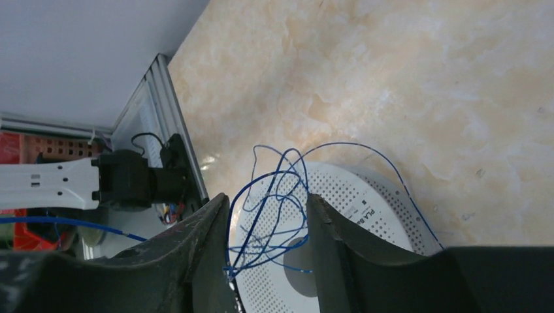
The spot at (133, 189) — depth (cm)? 41.1 centimetres
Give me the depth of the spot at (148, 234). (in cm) 58.8 centimetres
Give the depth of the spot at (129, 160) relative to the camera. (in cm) 41.8 centimetres
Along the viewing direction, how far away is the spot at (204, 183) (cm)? 48.4 centimetres
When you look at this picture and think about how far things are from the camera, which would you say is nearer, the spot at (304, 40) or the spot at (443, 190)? The spot at (443, 190)
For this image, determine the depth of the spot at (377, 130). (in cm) 29.6 centimetres
